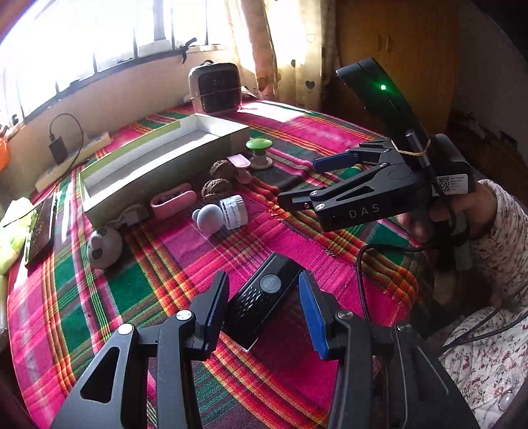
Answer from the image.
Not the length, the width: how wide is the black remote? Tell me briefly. roughly 25 mm
